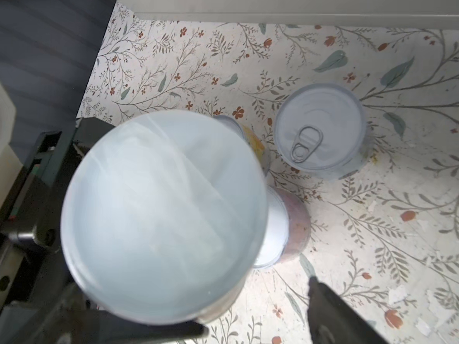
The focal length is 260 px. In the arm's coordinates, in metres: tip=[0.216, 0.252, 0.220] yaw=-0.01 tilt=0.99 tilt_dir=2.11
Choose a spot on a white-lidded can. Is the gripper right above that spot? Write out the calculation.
White-lidded can: pixel (320, 129)
Spot straight below the gripper: (194, 297)
Gap right in the image ≈ 0.022 m
Gap up in the image ≈ 0.103 m
Image right, in the arm's axes = (cos(yaw), sin(yaw)) = (cos(-0.01), sin(-0.01)) = (1.000, -0.010)
Image up, in the arm's axes = (-sin(yaw), cos(yaw)) = (0.010, 1.000)
Move = gap right * image right + gap up * image up = 0.022 * (1.000, -0.010) + 0.103 * (0.010, 1.000) = (0.023, 0.103) m
Target = tip + move = (0.216, 0.252) + (0.023, 0.103) = (0.239, 0.355) m
Length of the move = sqrt(0.023^2 + 0.103^2) = 0.106 m
Lined up (within 0.02 m)? 0.106 >= 0.02, so no
